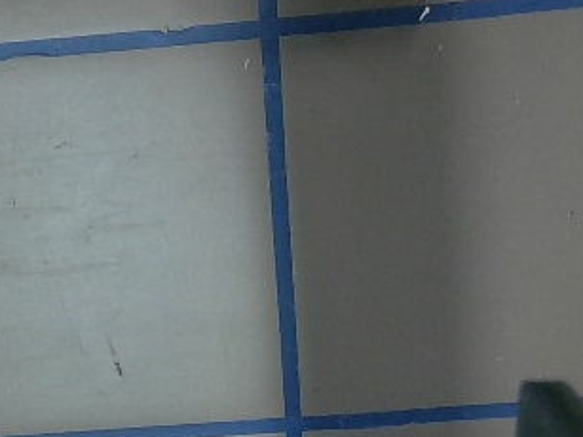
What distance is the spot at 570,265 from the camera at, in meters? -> approx. 0.529 m
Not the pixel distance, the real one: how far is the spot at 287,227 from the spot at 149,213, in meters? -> approx. 0.079 m
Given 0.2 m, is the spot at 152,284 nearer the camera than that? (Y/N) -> N
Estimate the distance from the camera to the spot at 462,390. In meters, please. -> approx. 0.548 m
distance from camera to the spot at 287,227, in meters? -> approx. 0.510 m
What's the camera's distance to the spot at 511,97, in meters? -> approx. 0.498 m
